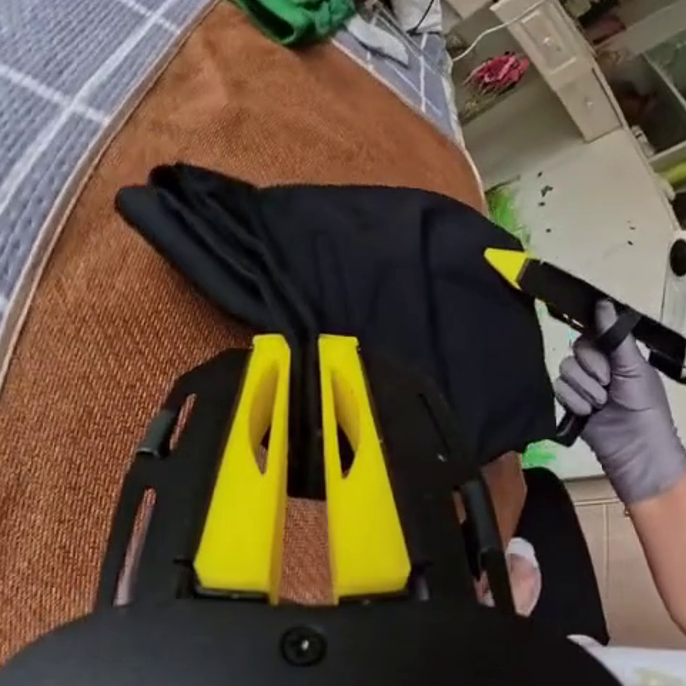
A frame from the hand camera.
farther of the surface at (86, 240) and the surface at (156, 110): The surface at (156, 110)
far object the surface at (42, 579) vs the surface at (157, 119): The surface at (157, 119)
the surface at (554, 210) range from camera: 262.3 cm
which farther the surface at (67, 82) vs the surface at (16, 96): The surface at (67, 82)
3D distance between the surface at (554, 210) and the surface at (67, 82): 297.7 cm
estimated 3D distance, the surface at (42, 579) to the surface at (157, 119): 62.6 cm
